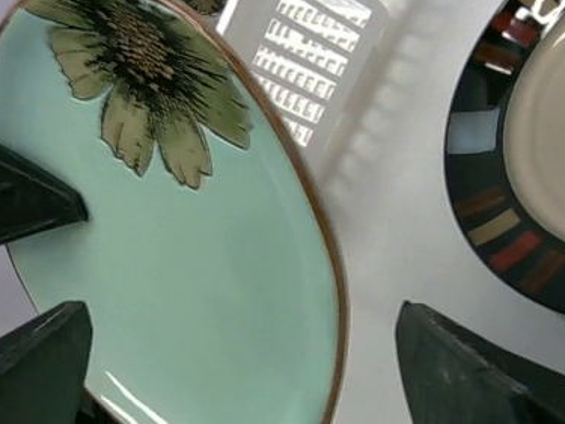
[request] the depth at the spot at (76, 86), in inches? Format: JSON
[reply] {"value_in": 9}
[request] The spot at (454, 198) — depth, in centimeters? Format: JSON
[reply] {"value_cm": 35}
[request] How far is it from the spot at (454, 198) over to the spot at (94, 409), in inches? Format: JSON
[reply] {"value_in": 15}
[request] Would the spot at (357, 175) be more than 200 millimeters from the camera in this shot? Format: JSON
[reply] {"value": true}
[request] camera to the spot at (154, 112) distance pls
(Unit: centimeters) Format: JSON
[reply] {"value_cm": 20}
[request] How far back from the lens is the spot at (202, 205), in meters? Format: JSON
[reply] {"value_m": 0.20}
